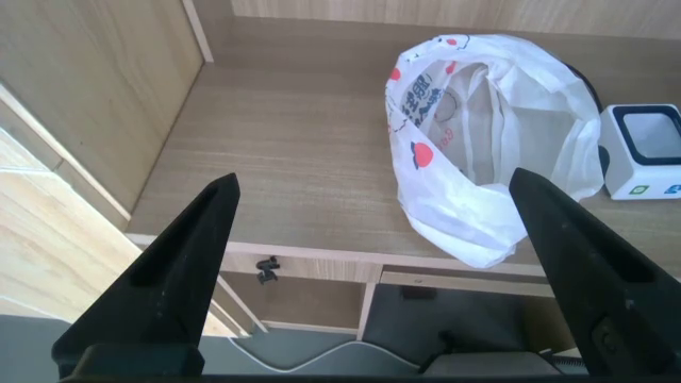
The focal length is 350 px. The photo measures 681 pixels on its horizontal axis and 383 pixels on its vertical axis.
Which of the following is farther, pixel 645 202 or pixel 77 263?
pixel 77 263

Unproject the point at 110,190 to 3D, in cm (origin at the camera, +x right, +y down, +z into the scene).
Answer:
(-25.9, -0.8, 38.5)

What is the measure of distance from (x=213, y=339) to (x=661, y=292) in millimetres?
1129

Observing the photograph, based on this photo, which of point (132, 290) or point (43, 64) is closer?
point (132, 290)

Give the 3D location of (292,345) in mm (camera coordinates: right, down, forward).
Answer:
(-147, 430, 1020)

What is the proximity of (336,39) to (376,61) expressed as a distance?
0.299ft

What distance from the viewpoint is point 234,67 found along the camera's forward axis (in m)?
0.58

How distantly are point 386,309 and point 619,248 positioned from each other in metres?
1.04

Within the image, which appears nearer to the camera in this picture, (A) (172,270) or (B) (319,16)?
(A) (172,270)

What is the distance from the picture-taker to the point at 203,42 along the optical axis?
1.815 ft

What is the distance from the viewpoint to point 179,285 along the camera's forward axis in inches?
3.26

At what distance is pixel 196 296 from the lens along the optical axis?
93mm

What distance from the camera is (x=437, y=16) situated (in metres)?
0.64

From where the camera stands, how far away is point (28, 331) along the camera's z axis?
106.7 cm

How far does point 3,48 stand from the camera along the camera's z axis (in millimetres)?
263

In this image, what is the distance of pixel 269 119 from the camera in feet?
1.69

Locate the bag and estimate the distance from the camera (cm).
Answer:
(480,138), 49.9 cm

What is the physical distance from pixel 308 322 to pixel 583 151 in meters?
0.75
